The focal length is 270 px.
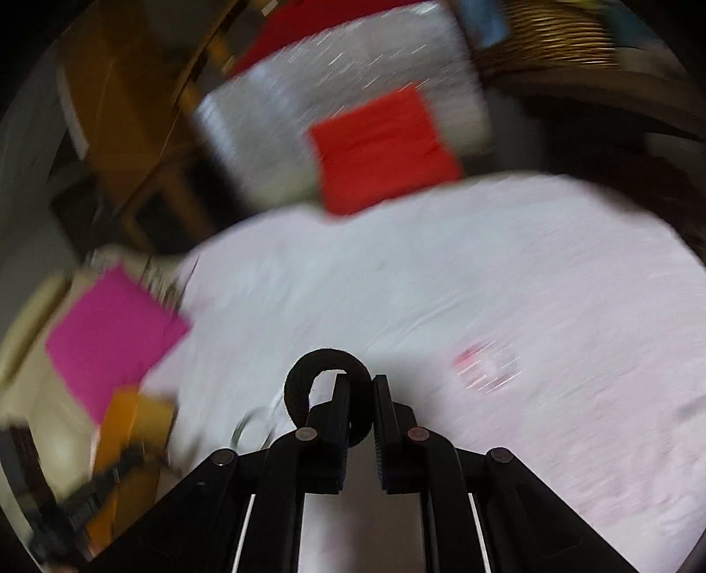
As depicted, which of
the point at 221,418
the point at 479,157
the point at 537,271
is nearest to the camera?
the point at 537,271

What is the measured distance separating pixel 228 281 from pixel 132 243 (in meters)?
0.775

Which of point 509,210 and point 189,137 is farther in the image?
point 189,137

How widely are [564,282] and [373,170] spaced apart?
0.614 metres

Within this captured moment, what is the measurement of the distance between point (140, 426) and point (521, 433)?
0.443 meters

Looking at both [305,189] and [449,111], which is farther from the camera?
[305,189]

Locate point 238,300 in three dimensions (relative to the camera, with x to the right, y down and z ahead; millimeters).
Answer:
(-254, -22, 543)

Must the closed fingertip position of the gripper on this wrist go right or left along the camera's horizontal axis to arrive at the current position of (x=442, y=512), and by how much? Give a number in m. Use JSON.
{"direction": "right", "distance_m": 0.019}

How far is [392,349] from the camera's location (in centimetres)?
27.2

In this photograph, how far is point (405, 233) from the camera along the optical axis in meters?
0.447

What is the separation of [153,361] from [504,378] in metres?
0.674

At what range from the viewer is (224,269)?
2.038 ft

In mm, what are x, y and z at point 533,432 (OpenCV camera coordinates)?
(132, 91, 158)

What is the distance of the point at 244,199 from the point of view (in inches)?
39.33

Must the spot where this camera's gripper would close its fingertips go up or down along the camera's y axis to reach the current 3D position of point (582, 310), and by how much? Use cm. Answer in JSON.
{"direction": "up", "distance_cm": 3.7}

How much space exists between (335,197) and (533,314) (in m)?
0.649

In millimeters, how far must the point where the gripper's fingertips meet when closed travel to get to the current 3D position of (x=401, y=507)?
116

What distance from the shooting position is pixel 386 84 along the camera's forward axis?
654 mm

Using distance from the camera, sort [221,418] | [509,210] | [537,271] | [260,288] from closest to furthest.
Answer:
[537,271]
[221,418]
[509,210]
[260,288]

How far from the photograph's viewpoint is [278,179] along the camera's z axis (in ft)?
3.075

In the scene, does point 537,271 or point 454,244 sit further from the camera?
point 454,244

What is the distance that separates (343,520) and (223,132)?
3.821 feet

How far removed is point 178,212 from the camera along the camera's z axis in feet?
2.651

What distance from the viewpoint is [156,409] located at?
299 mm

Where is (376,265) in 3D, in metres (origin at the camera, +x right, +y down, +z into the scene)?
(0.029, -0.070, 0.409)

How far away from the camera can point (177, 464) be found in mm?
263

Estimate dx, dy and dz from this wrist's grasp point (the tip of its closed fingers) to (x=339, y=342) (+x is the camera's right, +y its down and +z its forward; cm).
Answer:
(-2.2, 0.0, 18.3)
